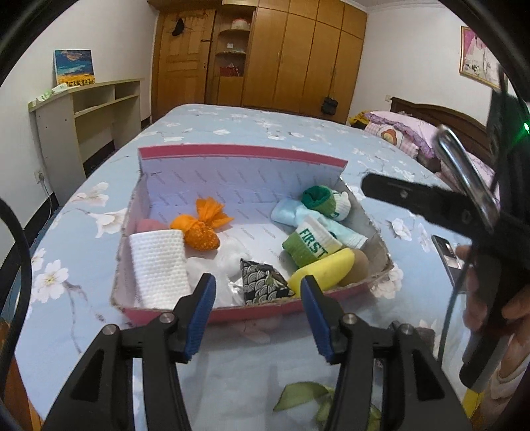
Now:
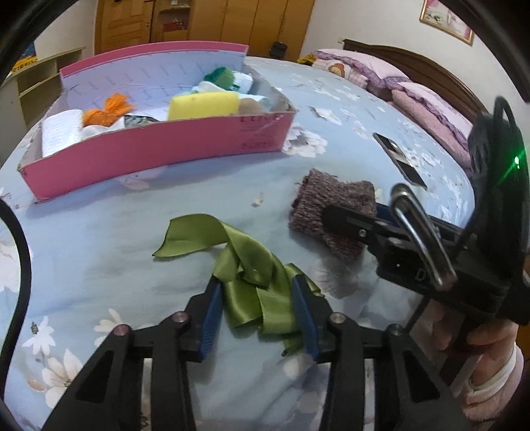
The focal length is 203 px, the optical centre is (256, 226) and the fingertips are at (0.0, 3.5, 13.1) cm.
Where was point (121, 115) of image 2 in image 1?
[219, 231]
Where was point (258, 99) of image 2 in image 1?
[362, 245]
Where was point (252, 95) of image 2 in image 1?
[354, 234]
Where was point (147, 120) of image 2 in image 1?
[271, 277]
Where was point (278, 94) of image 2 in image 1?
[375, 233]
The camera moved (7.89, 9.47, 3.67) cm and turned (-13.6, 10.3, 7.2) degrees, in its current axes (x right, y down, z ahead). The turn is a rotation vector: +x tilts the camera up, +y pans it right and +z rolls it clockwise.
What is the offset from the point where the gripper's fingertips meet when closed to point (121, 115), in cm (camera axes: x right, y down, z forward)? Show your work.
Same point in image 1: (219, 231)
Lens distortion: too large to triangulate
Depth by eye ≈ 18.7 cm
Right of the camera ≈ -17.2 cm
Down from the camera ≈ -14.1 cm
Offset = (right, down, depth) - fingertips = (-17.2, -14.1, 18.7) - (0.0, 3.5, 13.1) = (-17.2, -17.6, 5.6) cm
Between the fingers? no
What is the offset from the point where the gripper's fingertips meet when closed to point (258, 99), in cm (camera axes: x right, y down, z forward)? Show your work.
Same point in image 1: (362, 245)
Lens distortion: too large to triangulate
Depth by eye ≈ 19.3 cm
Right of the camera ≈ 0.2 cm
Down from the camera ≈ -14.0 cm
Offset = (right, down, depth) - fingertips = (0.2, -14.0, 19.3) - (0.0, 3.5, 13.1) = (0.2, -17.5, 6.2) cm
Between the fingers? no
